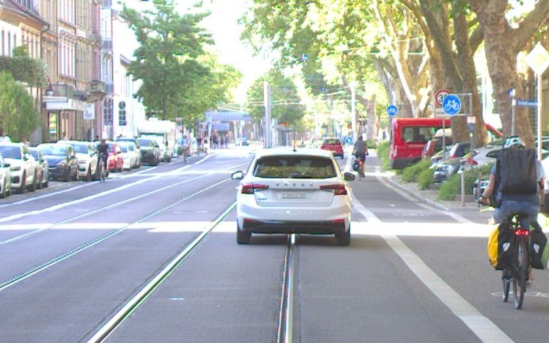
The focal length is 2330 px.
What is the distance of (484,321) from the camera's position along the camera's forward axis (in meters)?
19.9

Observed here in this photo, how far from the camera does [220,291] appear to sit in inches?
917

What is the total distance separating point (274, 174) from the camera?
33833 millimetres

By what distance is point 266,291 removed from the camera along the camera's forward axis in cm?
2330

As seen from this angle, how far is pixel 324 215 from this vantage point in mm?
33603

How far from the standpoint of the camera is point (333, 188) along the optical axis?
110ft

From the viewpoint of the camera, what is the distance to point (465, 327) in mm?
19339
